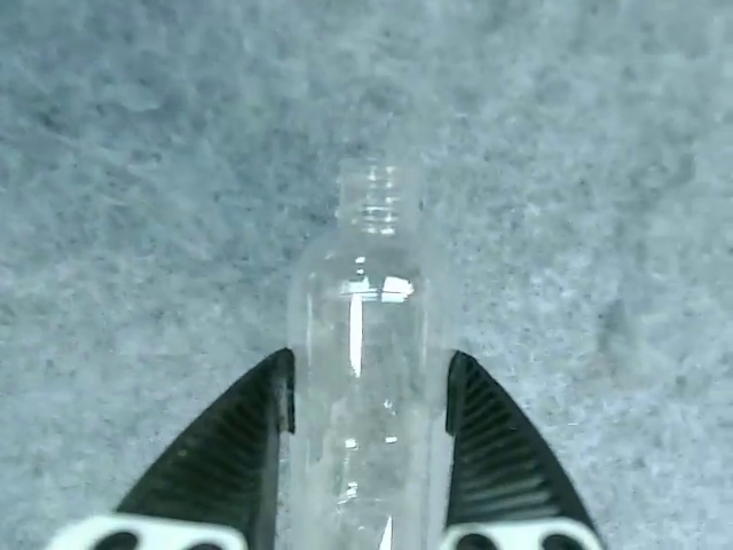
Q: Tell me the distance from the viewpoint to the surface at (496, 309). Tell me briefly.
A: Relative to the camera, the surface at (496, 309) sits at a depth of 14.3 centimetres.
Q: Next, the distance between the surface at (174, 356) and the surface at (370, 221). Tell me briefly.
A: The distance from the surface at (174, 356) to the surface at (370, 221) is 7.4 centimetres.
Q: depth of the surface at (370, 221)
Tell me briefly.
A: The surface at (370, 221) appears at a camera distance of 13.0 centimetres.
Q: How far away from the viewer does the surface at (250, 523) sit? Tell me briefly.
A: From the viewpoint of this photo, the surface at (250, 523) is 7.8 centimetres away.
Q: Checking: how far is the surface at (284, 87) from the surface at (496, 309)? Tell me briefly.
A: As the crow flies, the surface at (284, 87) to the surface at (496, 309) is 8.0 centimetres.
Q: What's the straight distance from the surface at (647, 469) over to the surface at (250, 523)? Tell me briefly.
A: The straight-line distance between the surface at (647, 469) and the surface at (250, 523) is 13.5 centimetres.
